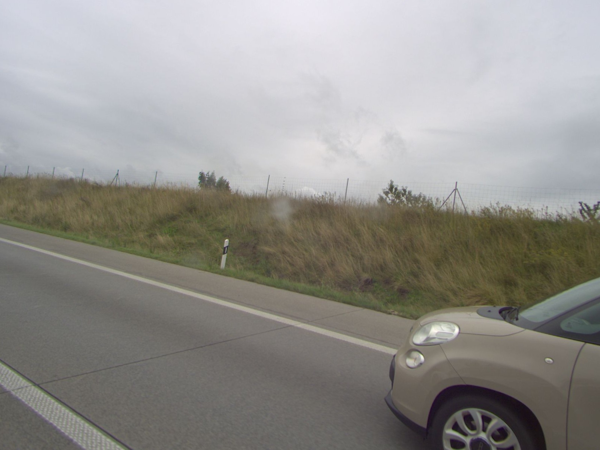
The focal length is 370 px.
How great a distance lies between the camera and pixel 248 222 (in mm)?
18623

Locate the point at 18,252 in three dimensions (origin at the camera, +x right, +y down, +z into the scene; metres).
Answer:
(-7.67, 0.74, 10.47)

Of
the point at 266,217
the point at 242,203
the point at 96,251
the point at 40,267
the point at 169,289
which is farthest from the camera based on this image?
the point at 242,203

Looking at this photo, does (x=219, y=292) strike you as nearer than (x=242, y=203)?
Yes

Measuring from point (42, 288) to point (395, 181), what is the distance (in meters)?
21.5

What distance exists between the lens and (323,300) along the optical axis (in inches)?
357

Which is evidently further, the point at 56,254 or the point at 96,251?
the point at 96,251

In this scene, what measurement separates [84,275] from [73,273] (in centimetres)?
30

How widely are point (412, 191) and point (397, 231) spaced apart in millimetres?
10022

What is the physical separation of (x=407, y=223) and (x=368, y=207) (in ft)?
7.34

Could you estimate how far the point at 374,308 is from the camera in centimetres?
867

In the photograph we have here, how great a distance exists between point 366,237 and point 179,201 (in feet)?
43.1

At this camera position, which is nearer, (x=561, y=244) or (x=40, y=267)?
(x=40, y=267)

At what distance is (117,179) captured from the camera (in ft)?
96.4

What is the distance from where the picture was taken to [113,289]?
23.7 feet

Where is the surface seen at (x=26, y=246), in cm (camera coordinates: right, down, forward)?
(-849, 67, 1190)

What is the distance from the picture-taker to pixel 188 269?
11.7m

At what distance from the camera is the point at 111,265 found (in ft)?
34.0

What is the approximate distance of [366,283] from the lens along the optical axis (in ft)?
42.0

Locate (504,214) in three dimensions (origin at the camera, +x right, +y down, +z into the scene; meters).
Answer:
(7.80, -0.39, 13.78)

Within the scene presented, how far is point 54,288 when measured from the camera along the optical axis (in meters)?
6.64

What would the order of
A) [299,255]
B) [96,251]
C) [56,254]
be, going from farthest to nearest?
[299,255]
[96,251]
[56,254]

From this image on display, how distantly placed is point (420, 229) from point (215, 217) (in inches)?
447
